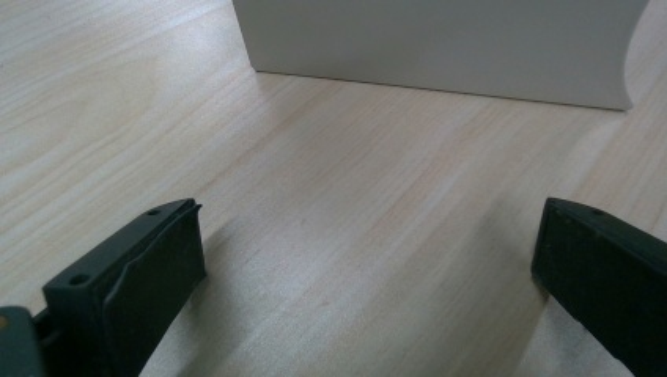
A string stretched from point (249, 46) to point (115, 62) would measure 5.7 cm.
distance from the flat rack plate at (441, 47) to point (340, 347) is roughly 9.9 cm
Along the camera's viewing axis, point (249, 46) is 12.5 cm out.
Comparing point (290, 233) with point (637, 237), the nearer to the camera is point (637, 237).
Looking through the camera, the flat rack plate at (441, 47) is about 11.4 cm away.
